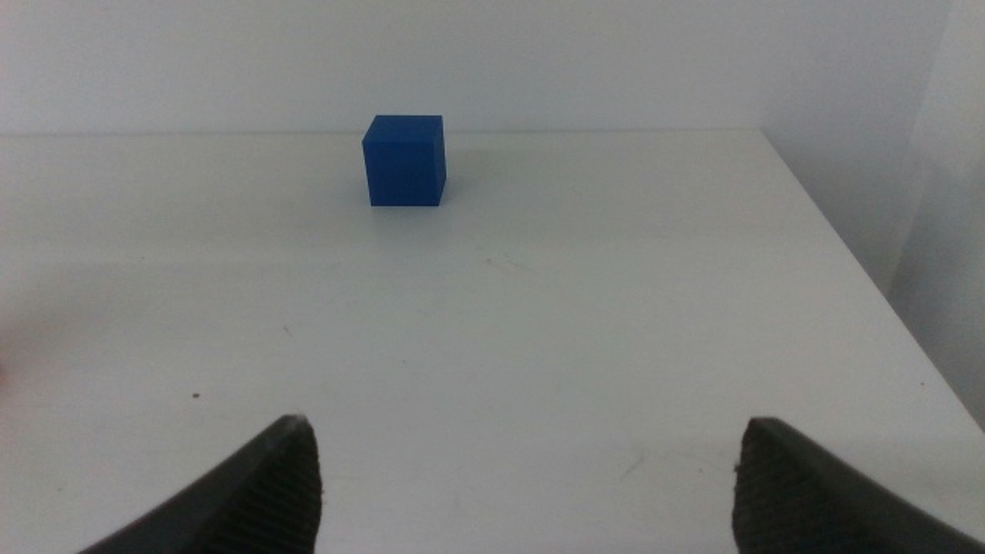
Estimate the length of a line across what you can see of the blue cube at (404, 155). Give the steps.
Real size ~ 6.7 cm
Edges: (404, 116), (404, 205)
Size in the image = 205 - 116 = 89 px
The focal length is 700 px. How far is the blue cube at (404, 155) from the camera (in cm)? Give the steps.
Distance = focal length * real size / size in the image = 700 * 6.7 / 89 = 52.7 cm
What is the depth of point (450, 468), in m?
0.312
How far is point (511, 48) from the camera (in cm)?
60.6
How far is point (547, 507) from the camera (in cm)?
29.3
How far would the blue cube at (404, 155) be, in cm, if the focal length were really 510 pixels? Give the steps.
Distance = focal length * real size / size in the image = 510 * 6.7 / 89 = 38.4 cm
